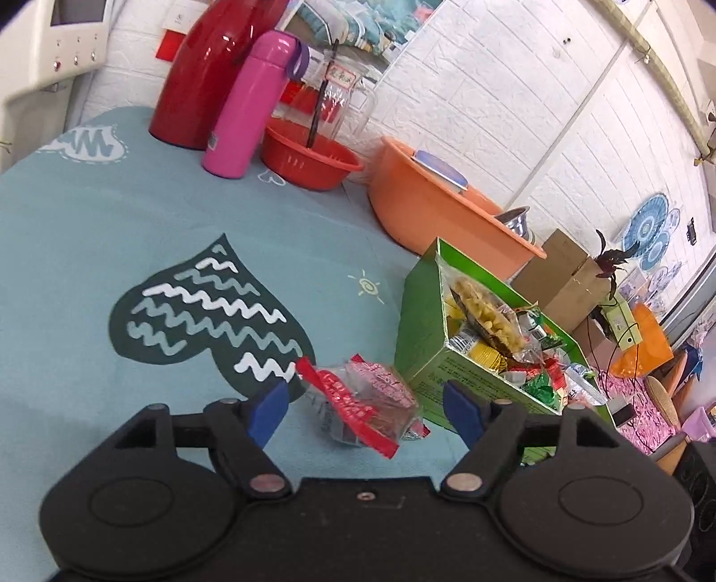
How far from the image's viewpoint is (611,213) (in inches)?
33.40

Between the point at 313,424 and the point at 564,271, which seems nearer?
the point at 313,424

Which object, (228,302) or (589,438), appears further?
(228,302)

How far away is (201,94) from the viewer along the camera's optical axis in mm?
342

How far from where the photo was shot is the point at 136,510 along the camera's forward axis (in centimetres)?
4.2

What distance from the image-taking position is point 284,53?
0.287m

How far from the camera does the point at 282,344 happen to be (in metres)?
0.236

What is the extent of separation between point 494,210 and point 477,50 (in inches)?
14.13

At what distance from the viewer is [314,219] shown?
414mm

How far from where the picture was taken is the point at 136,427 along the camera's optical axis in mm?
74

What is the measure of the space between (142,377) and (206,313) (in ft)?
0.236

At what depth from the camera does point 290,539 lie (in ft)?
0.146

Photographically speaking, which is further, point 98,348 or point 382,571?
point 98,348

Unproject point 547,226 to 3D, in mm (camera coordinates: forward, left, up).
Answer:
(835, -515, 230)

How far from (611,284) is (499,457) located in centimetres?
99.5

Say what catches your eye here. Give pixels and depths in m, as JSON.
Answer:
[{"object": "green box", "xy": [425, 331], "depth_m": 0.262}, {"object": "red thermos", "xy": [210, 71], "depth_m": 0.326}, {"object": "orange tub", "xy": [429, 211], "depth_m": 0.449}, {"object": "red basin", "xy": [309, 156], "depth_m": 0.427}, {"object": "pink bottle", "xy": [251, 102], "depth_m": 0.320}]

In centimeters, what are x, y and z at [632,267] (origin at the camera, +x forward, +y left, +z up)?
(107.5, -113.1, 16.7)

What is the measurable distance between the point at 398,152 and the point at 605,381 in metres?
1.054
